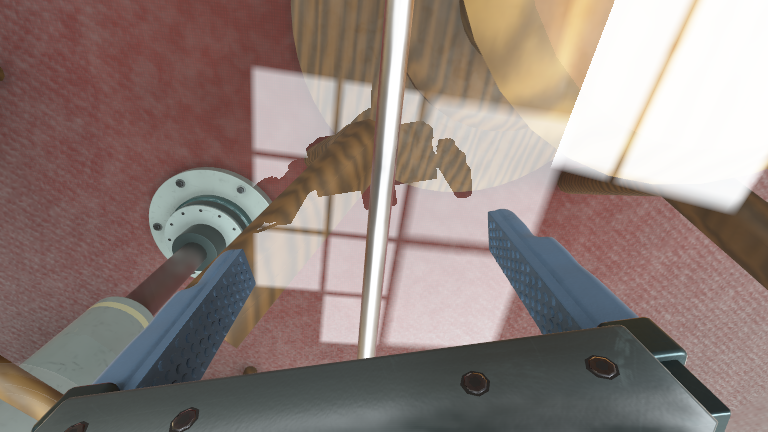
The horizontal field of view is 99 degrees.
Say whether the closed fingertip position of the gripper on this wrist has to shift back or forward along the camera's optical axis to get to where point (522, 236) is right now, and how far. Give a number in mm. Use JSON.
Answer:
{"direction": "back", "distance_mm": 32}

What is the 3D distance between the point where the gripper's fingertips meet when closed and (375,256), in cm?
2.8

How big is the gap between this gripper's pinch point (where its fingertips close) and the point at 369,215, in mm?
26

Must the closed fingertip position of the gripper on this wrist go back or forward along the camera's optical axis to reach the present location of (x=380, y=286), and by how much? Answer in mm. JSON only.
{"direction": "forward", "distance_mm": 37}

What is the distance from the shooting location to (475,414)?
0.050 metres

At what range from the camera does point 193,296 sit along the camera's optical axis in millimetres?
117

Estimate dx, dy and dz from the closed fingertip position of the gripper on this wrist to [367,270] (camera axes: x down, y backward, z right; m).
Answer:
(0.015, -0.032, -0.001)

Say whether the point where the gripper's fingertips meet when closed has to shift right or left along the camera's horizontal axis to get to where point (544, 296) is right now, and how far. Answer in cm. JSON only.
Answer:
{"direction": "right", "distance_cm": 5.4}

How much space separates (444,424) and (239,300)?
0.115 meters

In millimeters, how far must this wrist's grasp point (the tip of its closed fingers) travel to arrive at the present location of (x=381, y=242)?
25

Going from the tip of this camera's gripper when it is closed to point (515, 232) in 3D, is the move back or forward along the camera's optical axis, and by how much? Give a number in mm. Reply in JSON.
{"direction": "back", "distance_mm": 28}

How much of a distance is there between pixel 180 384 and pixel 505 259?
11.0 cm

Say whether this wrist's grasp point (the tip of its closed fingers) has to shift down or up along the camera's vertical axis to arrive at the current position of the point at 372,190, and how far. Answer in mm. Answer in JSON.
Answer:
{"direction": "up", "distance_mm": 28}

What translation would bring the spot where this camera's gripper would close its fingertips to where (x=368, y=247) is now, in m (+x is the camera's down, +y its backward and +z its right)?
(0.002, -0.027, -0.001)

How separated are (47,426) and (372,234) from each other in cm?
13.0

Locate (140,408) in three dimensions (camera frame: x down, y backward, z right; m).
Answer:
(0.036, -0.061, -0.045)

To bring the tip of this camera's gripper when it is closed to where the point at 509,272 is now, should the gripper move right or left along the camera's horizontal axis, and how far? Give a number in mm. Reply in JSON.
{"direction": "right", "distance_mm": 56}

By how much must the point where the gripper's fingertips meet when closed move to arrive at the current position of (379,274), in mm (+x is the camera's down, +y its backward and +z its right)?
(18, -33, 5)

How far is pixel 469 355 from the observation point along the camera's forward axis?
6.0 cm

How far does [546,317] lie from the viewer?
9.8 cm
